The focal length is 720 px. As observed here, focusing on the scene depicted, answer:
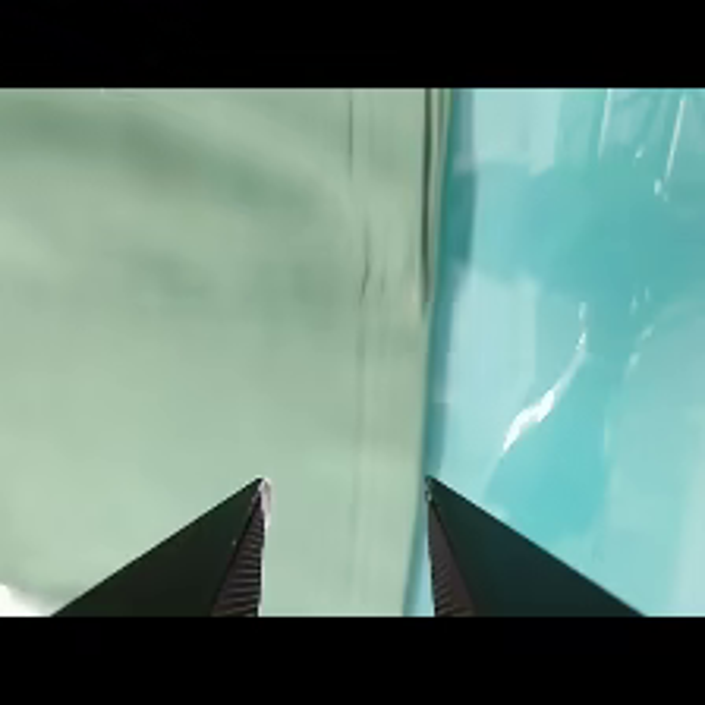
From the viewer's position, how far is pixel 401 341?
0.252 metres

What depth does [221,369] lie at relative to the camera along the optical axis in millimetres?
280

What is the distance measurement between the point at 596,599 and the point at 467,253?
0.468ft

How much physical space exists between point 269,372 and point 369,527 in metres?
0.077

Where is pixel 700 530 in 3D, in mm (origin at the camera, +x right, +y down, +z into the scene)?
(136, 48, 251)

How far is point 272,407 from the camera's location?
11.08 inches

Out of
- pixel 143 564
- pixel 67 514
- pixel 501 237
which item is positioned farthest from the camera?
pixel 67 514

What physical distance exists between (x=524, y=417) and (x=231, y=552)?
0.150 metres

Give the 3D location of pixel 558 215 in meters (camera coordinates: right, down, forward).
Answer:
(0.076, -0.053, 0.218)

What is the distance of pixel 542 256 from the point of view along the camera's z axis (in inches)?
8.85

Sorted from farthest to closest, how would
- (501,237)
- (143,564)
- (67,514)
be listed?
1. (67,514)
2. (501,237)
3. (143,564)

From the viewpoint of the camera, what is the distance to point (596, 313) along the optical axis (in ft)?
0.747

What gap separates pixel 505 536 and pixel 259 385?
0.511 feet

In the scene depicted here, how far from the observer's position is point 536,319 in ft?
0.768

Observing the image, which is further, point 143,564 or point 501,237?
point 501,237

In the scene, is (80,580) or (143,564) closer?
(143,564)

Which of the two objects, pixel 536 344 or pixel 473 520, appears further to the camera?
pixel 536 344

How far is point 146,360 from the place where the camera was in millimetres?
289

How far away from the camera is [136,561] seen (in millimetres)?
122

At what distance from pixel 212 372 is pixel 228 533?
6.02 inches

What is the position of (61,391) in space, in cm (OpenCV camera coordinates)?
(-10.6, 0.0, 31.1)

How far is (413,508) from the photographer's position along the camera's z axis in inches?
11.14

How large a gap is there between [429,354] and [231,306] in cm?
7.4
